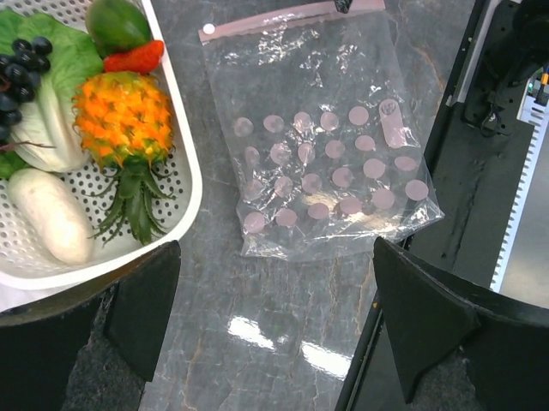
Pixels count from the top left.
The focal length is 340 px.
### How much does the pale whitish vegetable at (x=45, y=200) measure along its longest side, in inches? Leave out the unit.
5.0

### Could you estimate how far the basket is from the camera, in inches? Leave out the unit.
13.9

